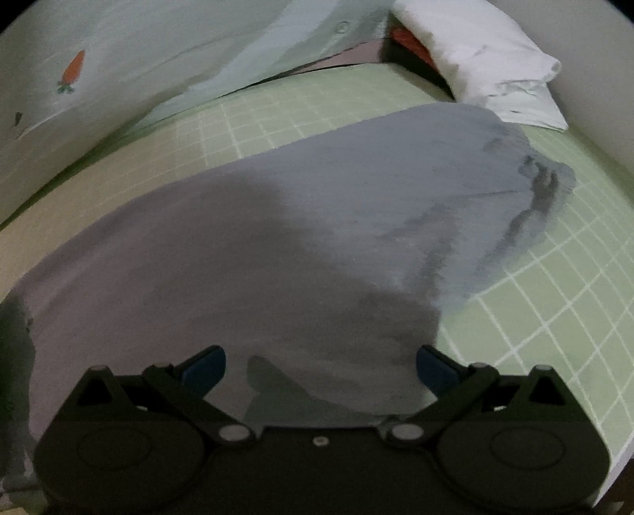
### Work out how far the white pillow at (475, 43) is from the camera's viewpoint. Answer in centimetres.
The depth is 29.6 cm.

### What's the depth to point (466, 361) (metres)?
0.159 m.

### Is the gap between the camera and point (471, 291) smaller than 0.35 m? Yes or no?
Yes.

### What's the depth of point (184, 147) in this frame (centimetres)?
Around 33.3 cm.

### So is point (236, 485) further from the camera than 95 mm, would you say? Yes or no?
No.

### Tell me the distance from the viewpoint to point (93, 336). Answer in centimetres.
17.8 cm, roughly.

